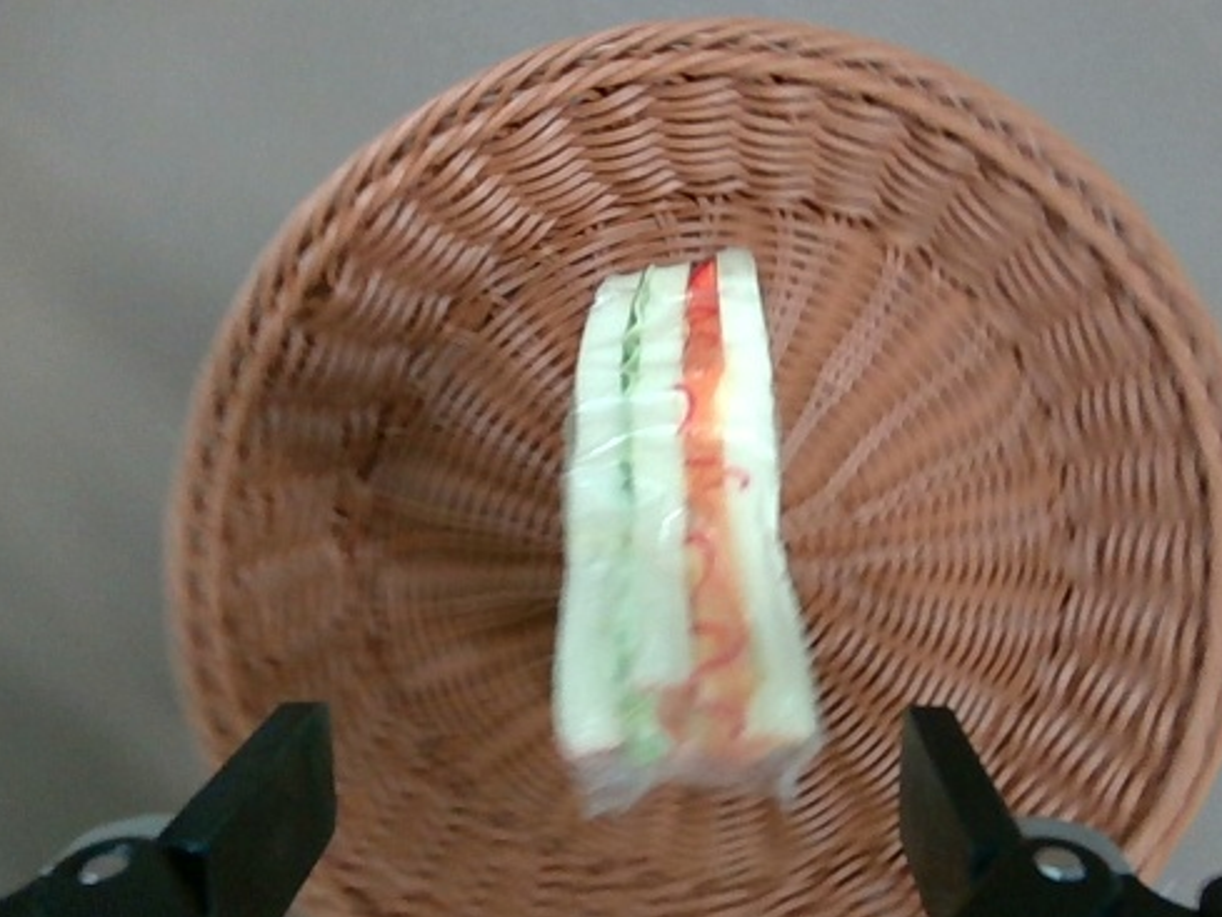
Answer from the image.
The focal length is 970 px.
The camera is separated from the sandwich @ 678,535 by 20.7 cm.
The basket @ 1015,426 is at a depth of 29.8 cm.
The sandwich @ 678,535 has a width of 4.7 cm.
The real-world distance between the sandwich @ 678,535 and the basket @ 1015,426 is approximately 13.9 cm.
